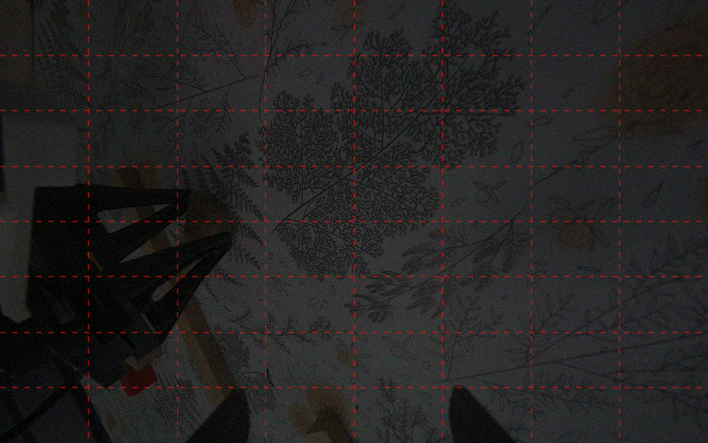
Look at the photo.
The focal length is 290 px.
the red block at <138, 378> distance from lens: 357 mm
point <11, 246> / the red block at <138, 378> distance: 329 mm
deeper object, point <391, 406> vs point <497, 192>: point <391, 406>
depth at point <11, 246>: 117 mm
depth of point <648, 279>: 111 mm
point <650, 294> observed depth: 112 mm
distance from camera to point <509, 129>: 121 mm
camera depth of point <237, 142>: 195 mm
